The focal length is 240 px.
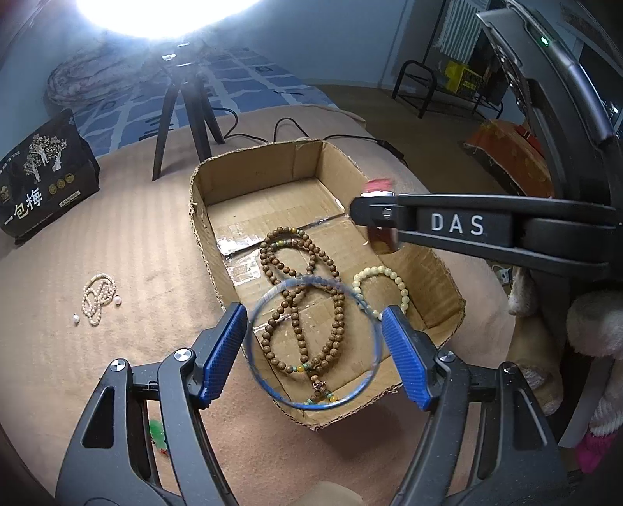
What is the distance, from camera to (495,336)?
0.746 ft

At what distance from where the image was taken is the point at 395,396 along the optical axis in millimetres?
182

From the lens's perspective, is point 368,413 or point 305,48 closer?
point 368,413

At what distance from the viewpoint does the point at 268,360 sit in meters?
0.180

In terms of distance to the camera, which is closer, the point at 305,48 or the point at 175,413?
the point at 175,413

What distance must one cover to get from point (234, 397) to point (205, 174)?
0.730 ft

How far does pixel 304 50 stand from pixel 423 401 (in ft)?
5.857

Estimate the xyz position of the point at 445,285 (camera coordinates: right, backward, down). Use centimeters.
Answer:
(12.1, -19.3, 3.6)

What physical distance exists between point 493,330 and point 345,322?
0.690 feet

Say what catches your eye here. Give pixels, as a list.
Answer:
- ring light (167,15)
- black packet (43,190)

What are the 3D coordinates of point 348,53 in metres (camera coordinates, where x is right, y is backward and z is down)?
(0.267, -1.331, -1.411)

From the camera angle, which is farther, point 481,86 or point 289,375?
point 481,86

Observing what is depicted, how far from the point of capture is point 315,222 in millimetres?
274

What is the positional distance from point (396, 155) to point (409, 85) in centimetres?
191.5

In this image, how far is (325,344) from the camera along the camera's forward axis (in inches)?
7.63

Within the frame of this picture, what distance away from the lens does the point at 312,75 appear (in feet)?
4.632

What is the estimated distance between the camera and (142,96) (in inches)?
19.94

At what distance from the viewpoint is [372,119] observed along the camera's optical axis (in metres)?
1.246
